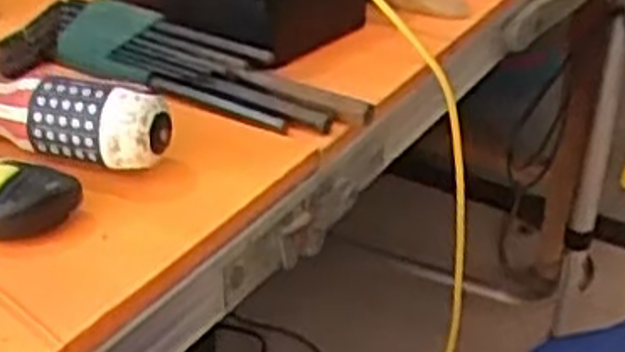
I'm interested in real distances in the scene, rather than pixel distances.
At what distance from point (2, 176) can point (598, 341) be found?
22.7 centimetres

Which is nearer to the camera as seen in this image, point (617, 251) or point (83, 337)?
point (83, 337)

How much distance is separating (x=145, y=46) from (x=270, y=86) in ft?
0.212

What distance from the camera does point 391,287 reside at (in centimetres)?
108.8

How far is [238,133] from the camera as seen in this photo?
17.33 inches

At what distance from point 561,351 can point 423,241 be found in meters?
0.685

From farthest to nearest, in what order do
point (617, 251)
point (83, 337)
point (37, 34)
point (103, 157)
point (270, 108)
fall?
point (617, 251) → point (37, 34) → point (270, 108) → point (103, 157) → point (83, 337)

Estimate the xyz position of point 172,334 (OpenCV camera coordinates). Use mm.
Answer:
(-51, 58, 384)

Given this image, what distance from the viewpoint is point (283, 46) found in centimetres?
50.8

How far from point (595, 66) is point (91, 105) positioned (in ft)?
2.062

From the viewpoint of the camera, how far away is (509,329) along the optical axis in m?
1.098

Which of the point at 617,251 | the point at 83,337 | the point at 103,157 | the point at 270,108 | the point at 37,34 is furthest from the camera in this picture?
the point at 617,251

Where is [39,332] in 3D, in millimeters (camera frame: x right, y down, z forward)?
(-85, 49, 328)

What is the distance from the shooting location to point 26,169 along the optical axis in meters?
0.375

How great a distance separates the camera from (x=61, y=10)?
0.495 m

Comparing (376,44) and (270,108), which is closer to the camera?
(270,108)

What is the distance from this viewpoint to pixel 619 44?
93.5 centimetres

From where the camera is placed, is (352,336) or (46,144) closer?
(46,144)

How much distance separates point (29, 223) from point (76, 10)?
16.0cm

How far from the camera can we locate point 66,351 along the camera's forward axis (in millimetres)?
325

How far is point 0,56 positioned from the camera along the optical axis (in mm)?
486

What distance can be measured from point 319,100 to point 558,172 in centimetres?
65.8

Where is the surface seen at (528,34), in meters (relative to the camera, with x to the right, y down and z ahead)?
(0.118, -0.077, 0.602)
